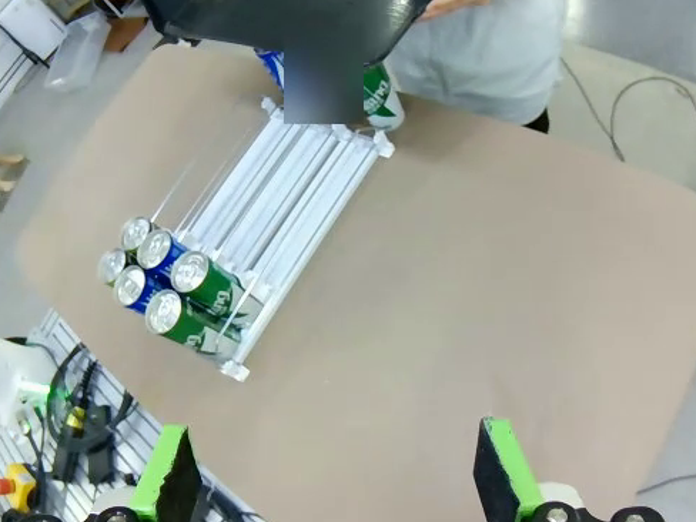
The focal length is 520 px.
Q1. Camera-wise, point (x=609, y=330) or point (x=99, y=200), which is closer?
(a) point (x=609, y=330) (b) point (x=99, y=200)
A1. a

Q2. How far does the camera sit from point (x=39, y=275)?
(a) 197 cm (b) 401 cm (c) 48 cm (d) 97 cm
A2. d

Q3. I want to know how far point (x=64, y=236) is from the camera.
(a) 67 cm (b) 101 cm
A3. b

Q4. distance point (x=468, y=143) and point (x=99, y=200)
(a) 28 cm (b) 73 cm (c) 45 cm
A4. b

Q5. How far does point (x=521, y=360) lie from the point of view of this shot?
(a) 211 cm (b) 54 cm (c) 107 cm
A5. b

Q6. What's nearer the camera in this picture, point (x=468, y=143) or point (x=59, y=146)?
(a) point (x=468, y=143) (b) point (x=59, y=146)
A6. a

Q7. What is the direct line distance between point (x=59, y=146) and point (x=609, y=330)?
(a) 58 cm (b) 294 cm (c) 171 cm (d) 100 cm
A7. b

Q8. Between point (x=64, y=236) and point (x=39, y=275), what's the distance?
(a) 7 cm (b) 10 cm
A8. b

